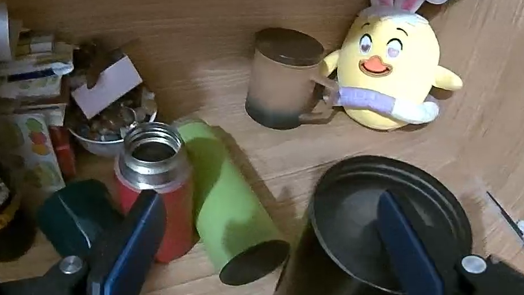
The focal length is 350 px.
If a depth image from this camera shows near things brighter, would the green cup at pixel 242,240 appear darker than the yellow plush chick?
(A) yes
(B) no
B
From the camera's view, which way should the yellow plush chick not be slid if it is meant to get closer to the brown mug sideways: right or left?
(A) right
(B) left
A
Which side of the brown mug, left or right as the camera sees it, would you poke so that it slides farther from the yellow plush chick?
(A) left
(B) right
B
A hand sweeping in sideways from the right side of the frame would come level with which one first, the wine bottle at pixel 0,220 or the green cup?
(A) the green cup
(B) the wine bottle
A
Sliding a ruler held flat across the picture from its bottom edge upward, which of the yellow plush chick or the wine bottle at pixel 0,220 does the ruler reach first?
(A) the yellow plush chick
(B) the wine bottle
B
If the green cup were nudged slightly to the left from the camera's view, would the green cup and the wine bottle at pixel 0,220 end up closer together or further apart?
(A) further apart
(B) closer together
B
